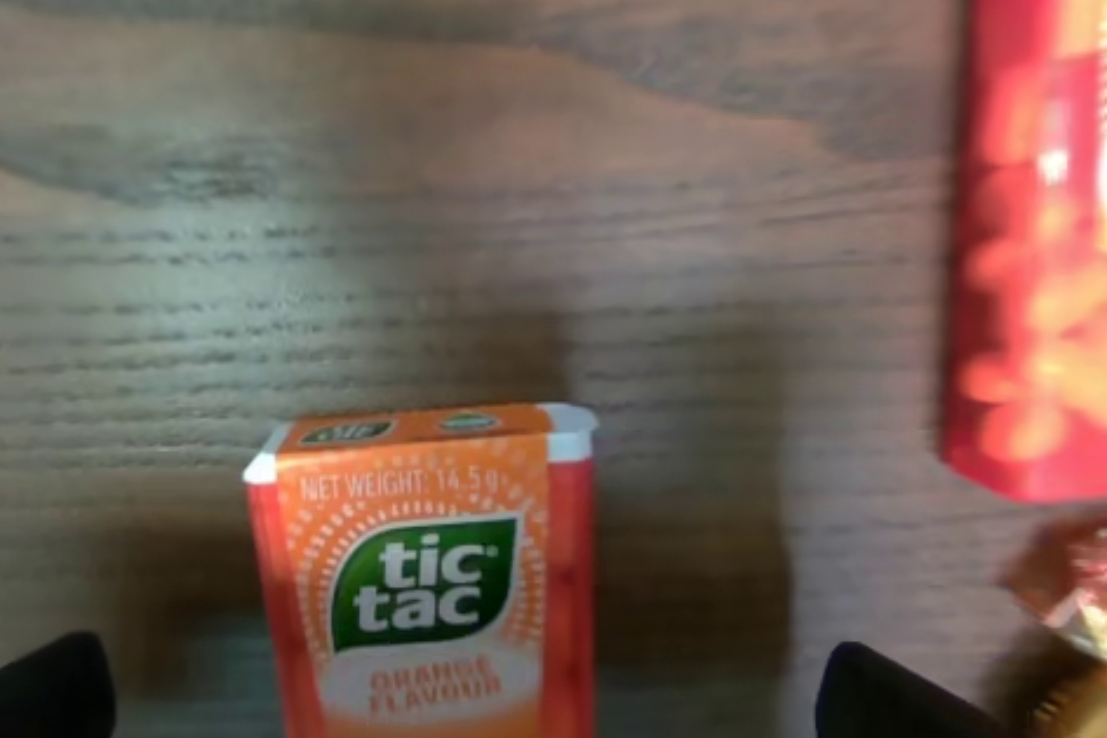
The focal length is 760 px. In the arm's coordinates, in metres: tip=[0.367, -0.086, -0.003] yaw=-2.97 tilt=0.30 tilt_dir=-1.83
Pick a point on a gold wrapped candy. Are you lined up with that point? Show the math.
Gold wrapped candy: pixel (1103, 663)
Where the gripper would land: (450, 688)
Gap right in the image ≈ 0.085 m
Gap up in the image ≈ 0.002 m
Image right, in the arm's axes = (cos(yaw), sin(yaw)) = (cos(-2.97), sin(-2.97)) = (-0.985, -0.171)
Image up, in the arm's axes = (-sin(yaw), cos(yaw)) = (0.171, -0.985)
Move = gap right · image right + gap up · image up = 0.085 · (-0.985, -0.171) + 0.002 · (0.171, -0.985) = (-0.083, -0.017) m
New position = tip + move = (0.367, -0.086) + (-0.083, -0.017) = (0.284, -0.103) m
Distance to move = √((-0.083)² + (-0.017)²) = 0.085 m
Lined up (within 0.02 m)? 0.085 ≥ 0.02, so no
